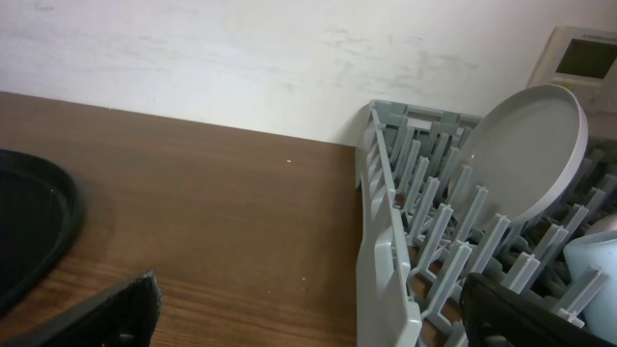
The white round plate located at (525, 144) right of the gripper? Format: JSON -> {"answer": true}
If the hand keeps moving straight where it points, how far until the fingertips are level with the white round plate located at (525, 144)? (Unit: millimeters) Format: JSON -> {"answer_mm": 276}
